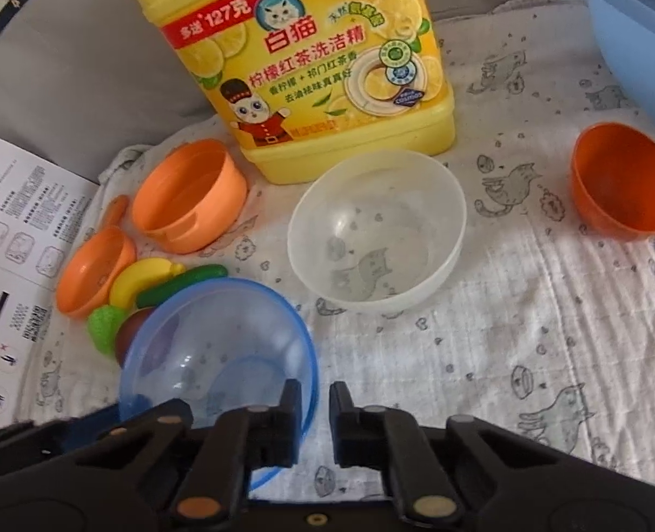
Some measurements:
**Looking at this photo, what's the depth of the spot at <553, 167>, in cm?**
20.9 cm

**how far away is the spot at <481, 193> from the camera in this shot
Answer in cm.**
22.1 cm

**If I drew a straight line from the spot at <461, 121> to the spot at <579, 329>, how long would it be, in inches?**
6.3 in

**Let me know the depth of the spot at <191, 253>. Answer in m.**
0.284 m

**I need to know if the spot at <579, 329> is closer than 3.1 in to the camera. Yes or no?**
no

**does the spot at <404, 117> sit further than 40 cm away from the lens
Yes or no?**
no

